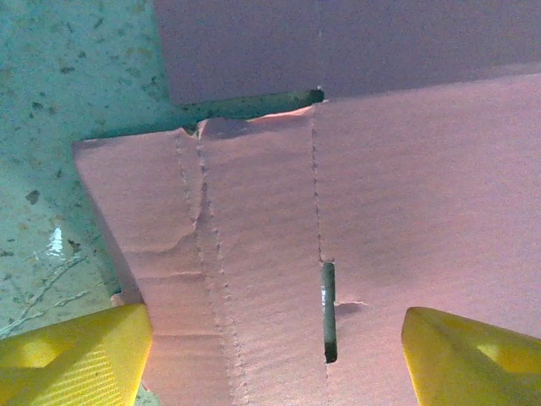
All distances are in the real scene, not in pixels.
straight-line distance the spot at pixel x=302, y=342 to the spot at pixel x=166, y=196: 6.6 cm.
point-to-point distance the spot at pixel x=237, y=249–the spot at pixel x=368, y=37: 6.4 cm.
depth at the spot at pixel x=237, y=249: 9.2 cm.
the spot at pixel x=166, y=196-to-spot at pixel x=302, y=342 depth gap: 2.6 cm.
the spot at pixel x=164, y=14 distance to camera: 7.0 cm.
